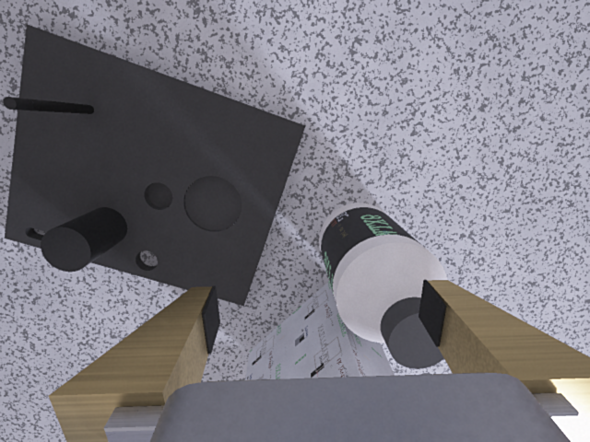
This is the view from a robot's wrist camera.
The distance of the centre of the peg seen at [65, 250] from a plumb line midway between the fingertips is 0.15 meters.
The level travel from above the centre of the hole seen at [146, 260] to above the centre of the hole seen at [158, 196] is 0.06 meters.
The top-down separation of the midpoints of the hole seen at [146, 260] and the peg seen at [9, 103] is 0.12 meters.
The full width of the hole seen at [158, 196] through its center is 0.02 meters.
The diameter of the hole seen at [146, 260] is 0.02 meters.
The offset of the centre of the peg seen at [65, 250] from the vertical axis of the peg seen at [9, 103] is 0.09 meters.
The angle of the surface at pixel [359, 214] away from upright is 0°.
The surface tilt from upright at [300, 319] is 0°.
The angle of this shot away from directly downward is 17°.
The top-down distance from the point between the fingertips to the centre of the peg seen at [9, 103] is 0.17 meters.
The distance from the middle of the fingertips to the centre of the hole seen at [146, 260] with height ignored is 0.13 meters.
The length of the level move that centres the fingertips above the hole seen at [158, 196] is 0.11 meters.
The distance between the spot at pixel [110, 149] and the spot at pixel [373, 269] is 0.20 meters.
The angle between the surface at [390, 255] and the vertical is 36°.
